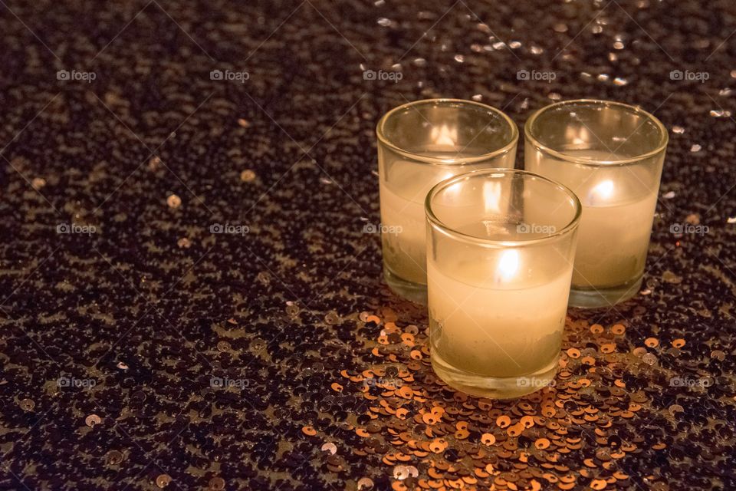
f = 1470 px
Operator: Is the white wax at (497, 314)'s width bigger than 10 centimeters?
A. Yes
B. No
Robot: B.
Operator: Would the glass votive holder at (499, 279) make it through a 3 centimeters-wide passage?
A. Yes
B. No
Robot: B.
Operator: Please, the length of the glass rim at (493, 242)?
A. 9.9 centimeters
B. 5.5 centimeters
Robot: B.
